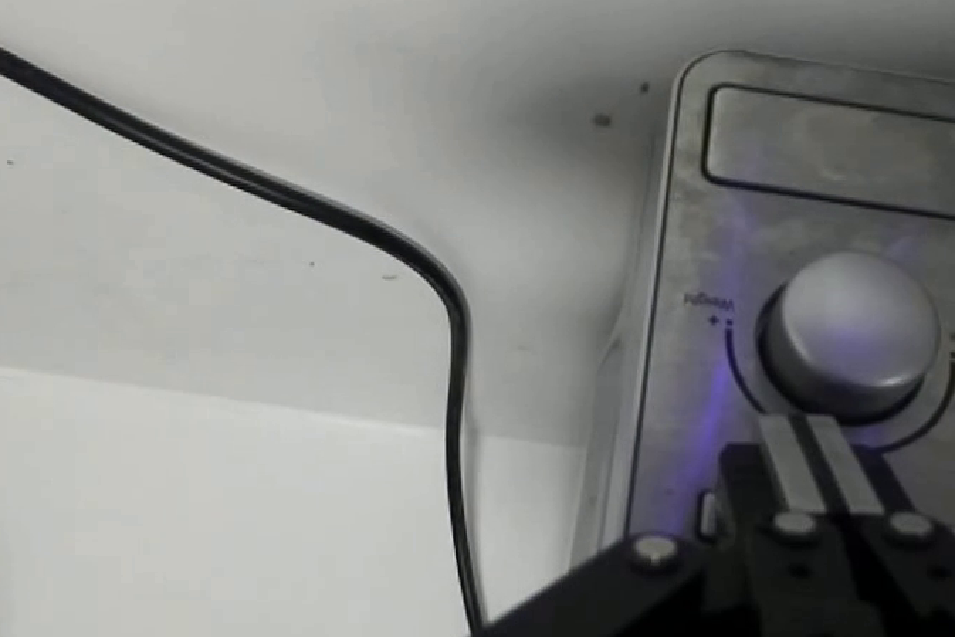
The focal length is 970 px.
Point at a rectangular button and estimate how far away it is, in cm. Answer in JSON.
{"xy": [812, 146], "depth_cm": 20.9}
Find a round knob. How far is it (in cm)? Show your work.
Location: (850, 335)
Endpoints: (775, 299), (924, 374)
Span in pixels = sqrt((924 - 775)**2 + (374 - 299)**2) = 167 px
True span ~ 3.0 cm
Distance from the camera = focal length * true span / span in pixels = 970 * 3.0 / 167 = 17.4 cm
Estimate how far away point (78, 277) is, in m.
0.39
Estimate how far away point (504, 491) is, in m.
0.49
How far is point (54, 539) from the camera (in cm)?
46.3
